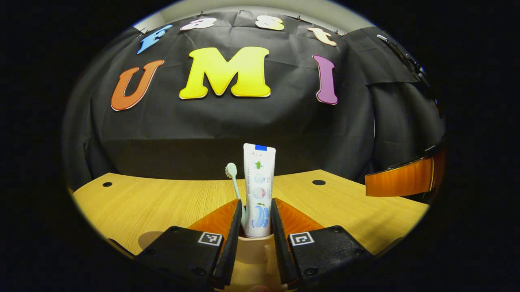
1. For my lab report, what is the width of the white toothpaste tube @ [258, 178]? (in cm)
I'd put it at 2.6cm.
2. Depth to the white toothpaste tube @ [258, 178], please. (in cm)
That's 12.4cm.
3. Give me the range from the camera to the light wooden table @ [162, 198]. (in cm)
About 25.0cm from the camera.
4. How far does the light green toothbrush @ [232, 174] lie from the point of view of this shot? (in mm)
It's roughly 182mm from the lens.
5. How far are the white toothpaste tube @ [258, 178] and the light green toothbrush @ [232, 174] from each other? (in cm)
I get 7.0cm.
